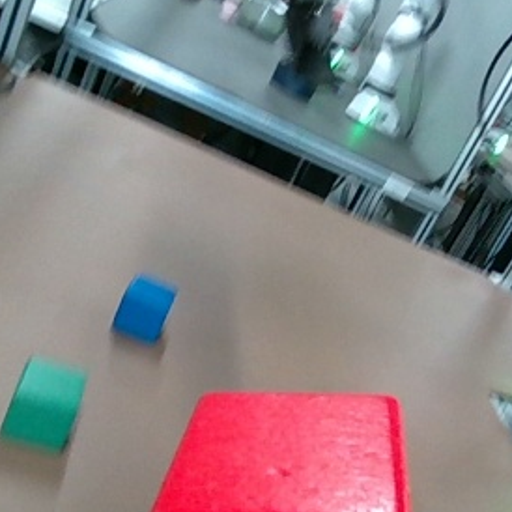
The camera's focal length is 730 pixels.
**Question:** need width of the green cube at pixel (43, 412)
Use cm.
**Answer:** 5.0 cm or so.

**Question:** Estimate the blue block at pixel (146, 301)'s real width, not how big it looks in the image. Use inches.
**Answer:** Probably around 2.0 in.

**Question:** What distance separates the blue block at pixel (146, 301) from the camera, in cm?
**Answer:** The camera is 78.1 cm from the blue block at pixel (146, 301).

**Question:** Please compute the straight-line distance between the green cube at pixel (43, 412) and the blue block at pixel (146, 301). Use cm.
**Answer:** Approximately 21.9 cm.

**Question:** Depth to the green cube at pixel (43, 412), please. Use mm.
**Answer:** About 580 mm.

